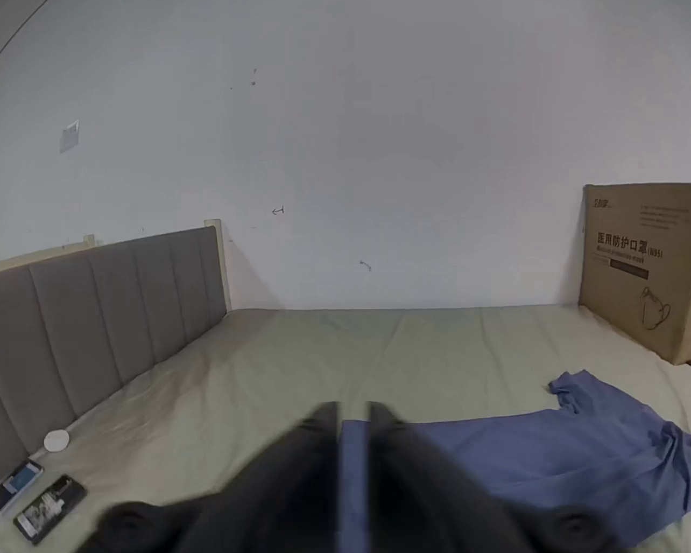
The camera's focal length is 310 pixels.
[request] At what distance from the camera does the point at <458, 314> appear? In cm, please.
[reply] 103.8
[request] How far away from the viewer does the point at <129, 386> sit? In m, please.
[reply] 0.617
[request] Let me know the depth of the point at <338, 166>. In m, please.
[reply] 1.092
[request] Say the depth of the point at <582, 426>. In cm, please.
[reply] 40.2
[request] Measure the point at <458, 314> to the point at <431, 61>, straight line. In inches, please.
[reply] 37.7
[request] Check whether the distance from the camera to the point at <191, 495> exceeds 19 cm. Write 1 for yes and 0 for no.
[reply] 1
